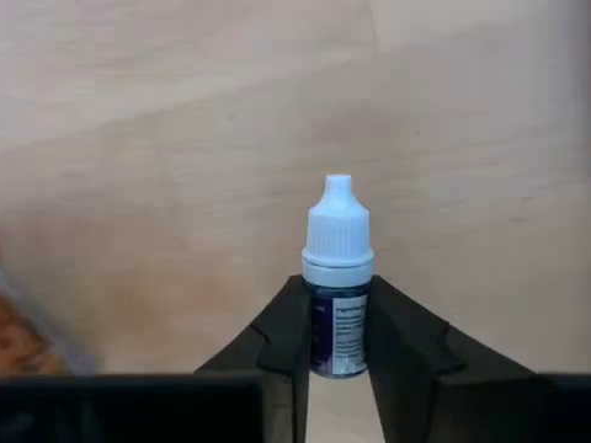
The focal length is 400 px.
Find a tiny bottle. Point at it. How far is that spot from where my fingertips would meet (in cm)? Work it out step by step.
Where the fingertips would meet: pixel (332, 291), depth ≈ 10.9 cm
Tiny bottle: pixel (336, 251), depth ≈ 9.4 cm
Ahead = object depth - fingertip depth = 9.4 - 10.9 = -1.5 cm
Right of the fingertips ≈ 0.0 cm
Down from the fingertips ≈ -1.2 cm
Total distance = √(ahead² + right² + down²) = √((-1.5)² + 0.0² + (-1.2)²) = 1.9 cm
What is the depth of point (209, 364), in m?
0.06
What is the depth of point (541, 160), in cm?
11.4
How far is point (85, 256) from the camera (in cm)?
13.4
